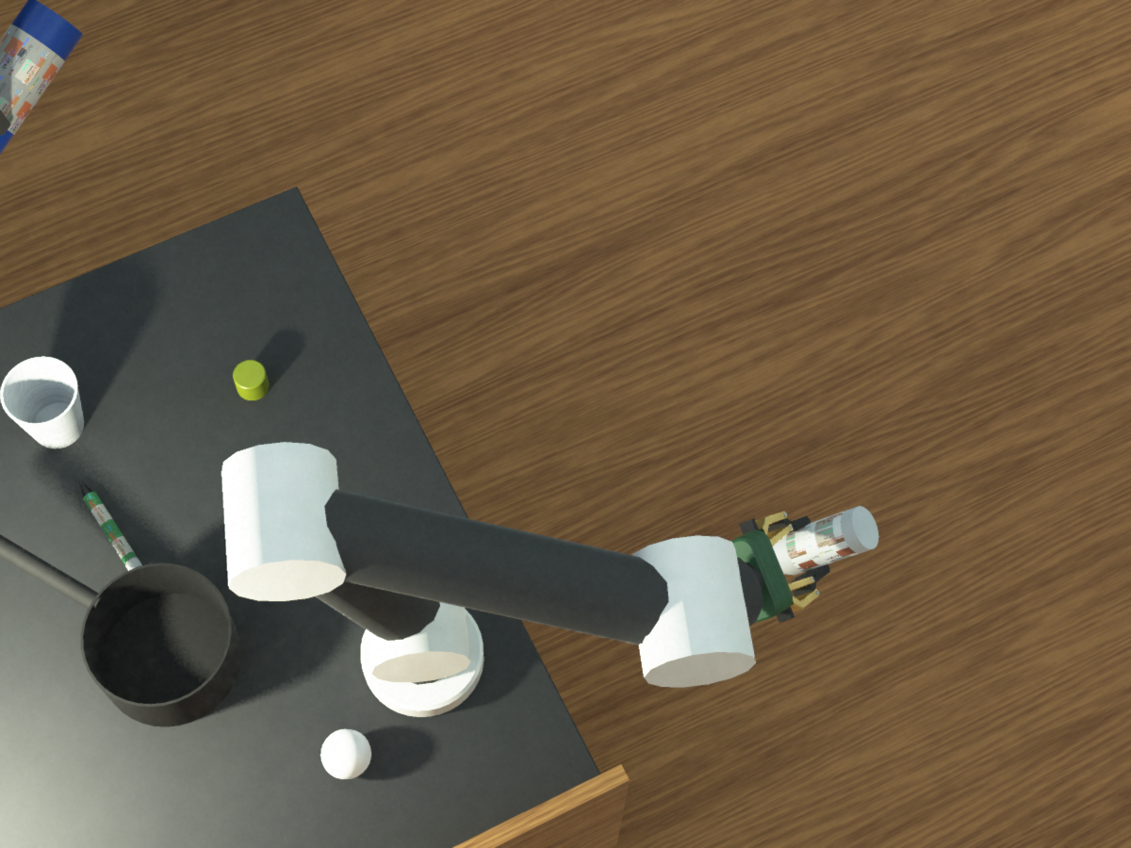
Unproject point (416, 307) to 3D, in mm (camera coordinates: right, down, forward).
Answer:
(-255, -199, 3200)

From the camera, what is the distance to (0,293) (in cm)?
319.8

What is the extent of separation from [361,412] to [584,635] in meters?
0.769

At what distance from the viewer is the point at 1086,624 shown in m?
2.985

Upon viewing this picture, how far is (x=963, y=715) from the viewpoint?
9.578 feet

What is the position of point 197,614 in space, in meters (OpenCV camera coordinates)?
(-0.437, 0.227, 2.224)

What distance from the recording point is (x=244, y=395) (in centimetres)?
233.2

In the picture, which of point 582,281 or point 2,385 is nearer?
point 2,385

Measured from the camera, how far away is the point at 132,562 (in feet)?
7.335

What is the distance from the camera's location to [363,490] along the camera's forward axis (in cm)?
229.7

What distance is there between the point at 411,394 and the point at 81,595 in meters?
1.069

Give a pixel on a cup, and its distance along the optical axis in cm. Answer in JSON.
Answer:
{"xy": [44, 400], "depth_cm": 232.3}

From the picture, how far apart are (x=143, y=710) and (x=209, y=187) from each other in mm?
1407

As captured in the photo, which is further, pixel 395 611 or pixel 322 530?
pixel 395 611

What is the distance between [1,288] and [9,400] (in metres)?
1.015

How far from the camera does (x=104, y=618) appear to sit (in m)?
2.178

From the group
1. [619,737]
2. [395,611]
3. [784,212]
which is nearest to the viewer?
[395,611]

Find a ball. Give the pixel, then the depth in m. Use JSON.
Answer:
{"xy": [346, 754], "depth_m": 2.105}

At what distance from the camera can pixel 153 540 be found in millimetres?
2266
